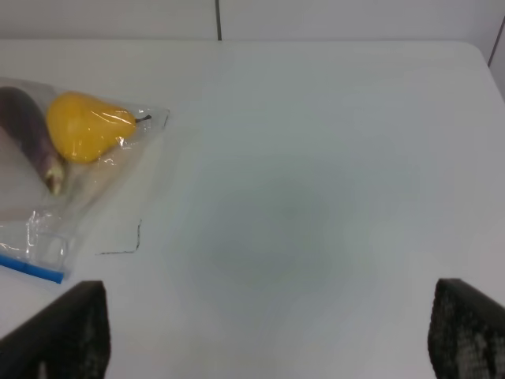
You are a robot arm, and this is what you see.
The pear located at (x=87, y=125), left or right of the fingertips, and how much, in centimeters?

left by 17.9 centimeters

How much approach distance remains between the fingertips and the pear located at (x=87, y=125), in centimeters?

40.3 centimeters

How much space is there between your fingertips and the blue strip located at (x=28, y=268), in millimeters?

397 millimeters

